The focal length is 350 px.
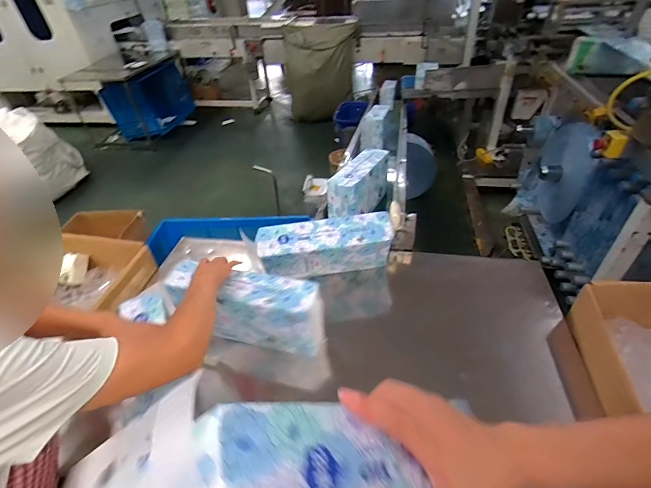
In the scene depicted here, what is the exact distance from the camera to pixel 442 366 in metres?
1.143

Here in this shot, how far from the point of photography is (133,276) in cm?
99.8

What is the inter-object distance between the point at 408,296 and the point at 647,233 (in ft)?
2.613

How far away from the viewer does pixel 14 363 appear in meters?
0.349

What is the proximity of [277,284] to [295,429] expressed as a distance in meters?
0.568

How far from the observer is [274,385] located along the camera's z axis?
3.063 ft

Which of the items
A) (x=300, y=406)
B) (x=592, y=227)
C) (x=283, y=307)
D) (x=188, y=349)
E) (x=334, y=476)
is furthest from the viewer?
(x=592, y=227)

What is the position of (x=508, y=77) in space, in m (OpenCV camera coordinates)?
(1.242, -1.136, 2.389)

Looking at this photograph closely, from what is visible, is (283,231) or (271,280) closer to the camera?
(271,280)

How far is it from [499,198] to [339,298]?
213.9cm

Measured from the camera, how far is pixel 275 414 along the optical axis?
222 millimetres

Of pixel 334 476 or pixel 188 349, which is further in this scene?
pixel 188 349

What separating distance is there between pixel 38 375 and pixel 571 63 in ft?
7.095

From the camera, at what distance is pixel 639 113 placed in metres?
1.274

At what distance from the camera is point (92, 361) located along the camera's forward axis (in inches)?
15.99

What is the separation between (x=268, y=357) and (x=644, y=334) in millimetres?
914

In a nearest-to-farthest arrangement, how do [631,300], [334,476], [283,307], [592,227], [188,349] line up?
[334,476], [188,349], [283,307], [631,300], [592,227]

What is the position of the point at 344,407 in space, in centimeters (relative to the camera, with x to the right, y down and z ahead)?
(1.5, 12.8, 27.4)

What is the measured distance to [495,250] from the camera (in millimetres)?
2322

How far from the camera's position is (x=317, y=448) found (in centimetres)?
22.3

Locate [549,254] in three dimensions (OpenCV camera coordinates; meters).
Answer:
(1.244, 0.056, 1.948)

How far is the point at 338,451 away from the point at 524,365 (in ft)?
3.342

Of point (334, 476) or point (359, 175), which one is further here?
point (359, 175)
